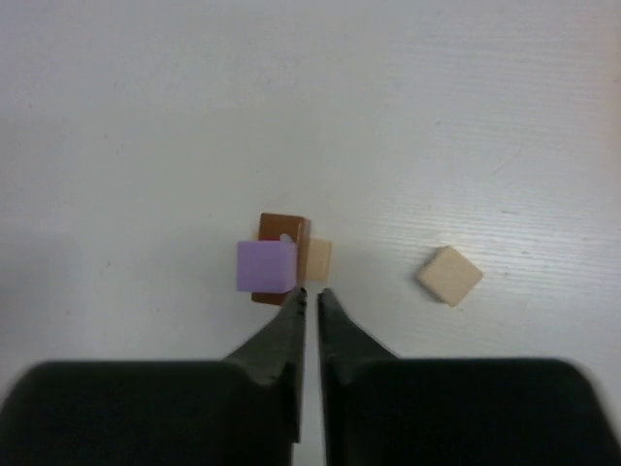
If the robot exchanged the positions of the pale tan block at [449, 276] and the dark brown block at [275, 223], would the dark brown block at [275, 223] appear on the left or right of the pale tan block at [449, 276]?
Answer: right
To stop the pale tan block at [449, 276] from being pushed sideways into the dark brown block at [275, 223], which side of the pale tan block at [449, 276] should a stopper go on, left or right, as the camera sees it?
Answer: left
